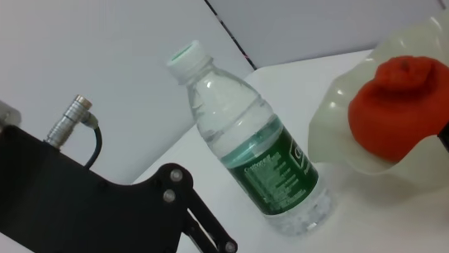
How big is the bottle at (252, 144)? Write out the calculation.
True size ≈ 17.8 cm
Edge pixels: (183, 48), (312, 227)
Apparent size = √((312 - 183)² + (227 - 48)²) = 221 px
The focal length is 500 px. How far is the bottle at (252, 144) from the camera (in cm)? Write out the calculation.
Distance from the camera = focal length · true size / apparent size = 500 · 17.8 / 221 = 40.3 cm
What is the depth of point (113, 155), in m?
0.83
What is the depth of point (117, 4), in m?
0.81
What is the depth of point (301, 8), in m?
0.69
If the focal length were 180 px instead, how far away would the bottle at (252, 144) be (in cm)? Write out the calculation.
Distance from the camera = focal length · true size / apparent size = 180 · 17.8 / 221 = 14.5 cm
